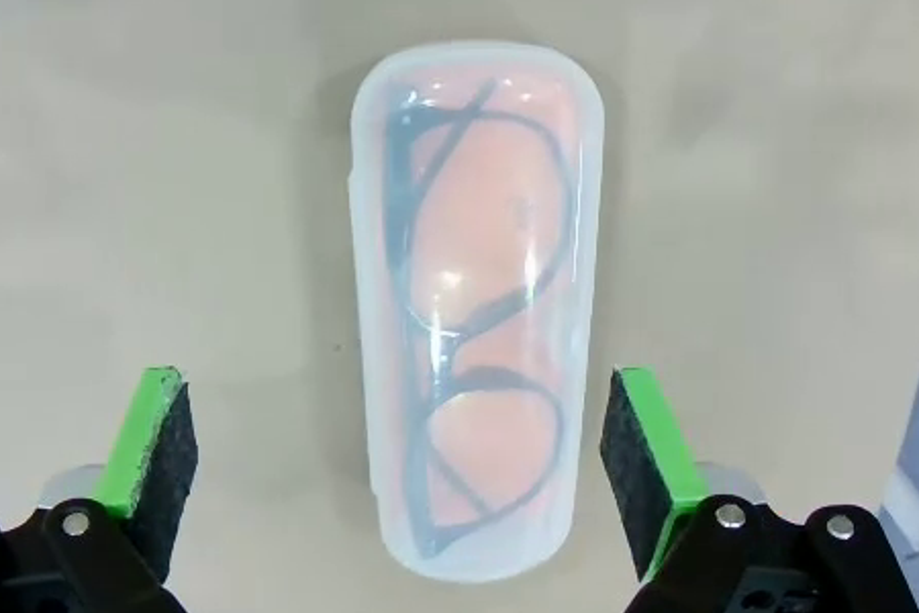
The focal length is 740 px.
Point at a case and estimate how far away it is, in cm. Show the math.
Pixel: (482, 303)
Edges: (358, 311), (591, 311)
Apparent size = 591 - 358 = 233 px
Physical size ≈ 6.9 cm
Distance = focal length * physical size / apparent size = 740 * 6.9 / 233 = 21.9 cm
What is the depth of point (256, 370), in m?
0.219
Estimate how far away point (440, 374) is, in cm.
22.3
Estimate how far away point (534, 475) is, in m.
0.239
